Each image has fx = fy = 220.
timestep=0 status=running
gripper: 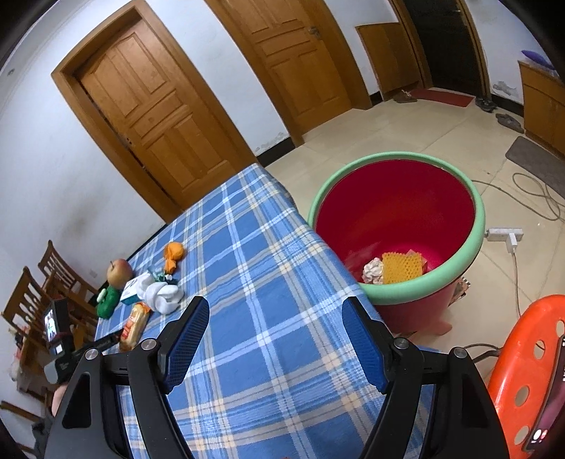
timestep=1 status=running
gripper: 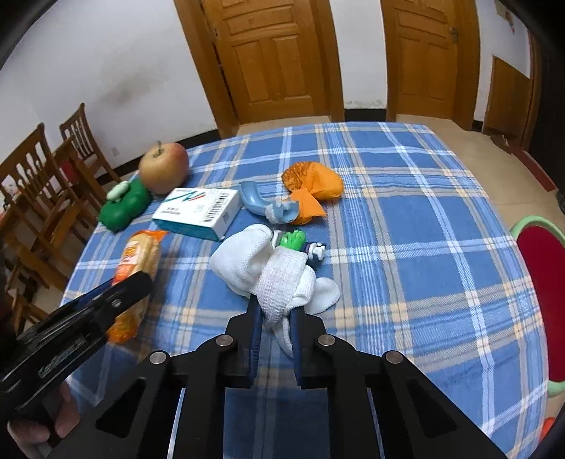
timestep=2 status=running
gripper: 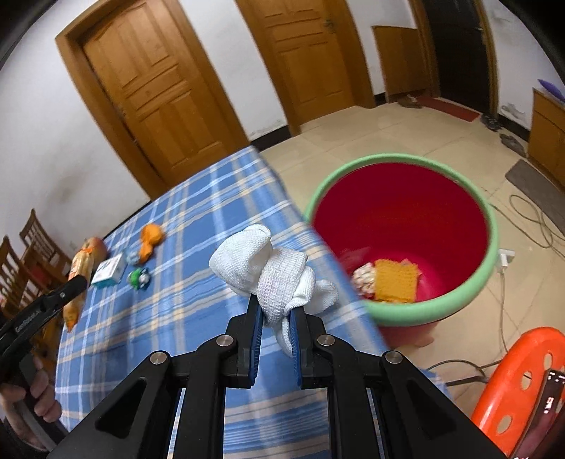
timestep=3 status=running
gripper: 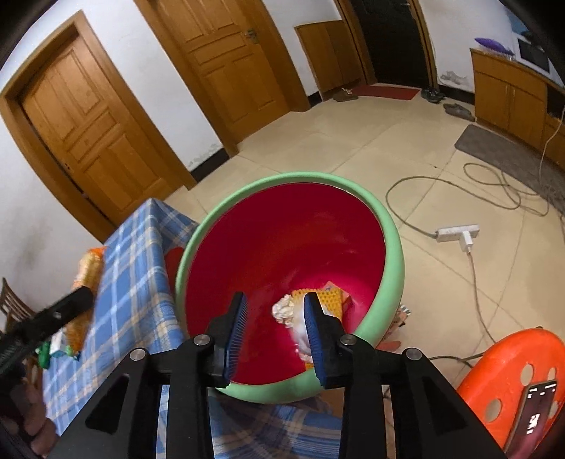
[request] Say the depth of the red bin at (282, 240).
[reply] 33.2 centimetres
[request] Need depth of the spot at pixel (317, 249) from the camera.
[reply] 34.2 centimetres
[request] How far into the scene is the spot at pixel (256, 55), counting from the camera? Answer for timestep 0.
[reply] 135.4 centimetres
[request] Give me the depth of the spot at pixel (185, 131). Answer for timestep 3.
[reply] 146.5 centimetres
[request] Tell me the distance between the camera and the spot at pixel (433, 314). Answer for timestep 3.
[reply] 51.0 centimetres
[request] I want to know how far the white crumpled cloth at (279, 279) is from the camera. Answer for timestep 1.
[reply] 11.2 centimetres
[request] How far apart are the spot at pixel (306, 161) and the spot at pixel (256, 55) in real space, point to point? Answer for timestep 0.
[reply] 101.7 centimetres
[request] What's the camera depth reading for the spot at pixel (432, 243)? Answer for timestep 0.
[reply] 36.6 centimetres
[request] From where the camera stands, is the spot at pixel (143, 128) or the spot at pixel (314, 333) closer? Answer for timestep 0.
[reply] The spot at pixel (314, 333)
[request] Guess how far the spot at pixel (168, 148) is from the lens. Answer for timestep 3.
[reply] 143.9 centimetres
